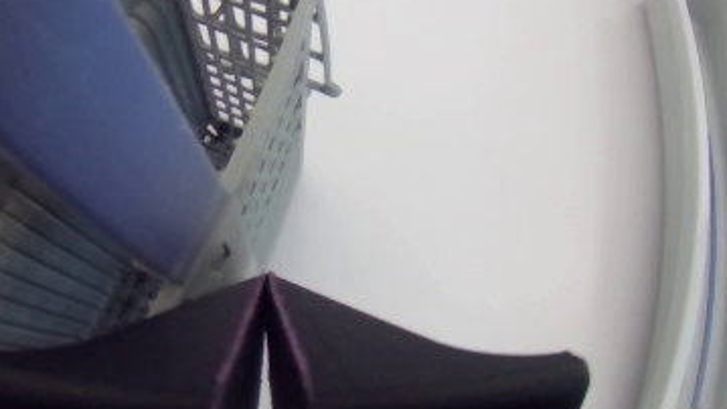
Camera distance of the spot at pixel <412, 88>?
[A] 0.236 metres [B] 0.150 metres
[A]
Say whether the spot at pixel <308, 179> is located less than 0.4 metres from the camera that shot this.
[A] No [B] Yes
[B]
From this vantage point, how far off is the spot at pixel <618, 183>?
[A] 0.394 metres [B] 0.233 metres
[B]
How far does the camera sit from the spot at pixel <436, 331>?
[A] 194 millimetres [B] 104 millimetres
[A]
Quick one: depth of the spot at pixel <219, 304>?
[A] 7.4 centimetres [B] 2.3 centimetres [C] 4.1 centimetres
[A]
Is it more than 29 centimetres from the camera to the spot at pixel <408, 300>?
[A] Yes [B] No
[B]
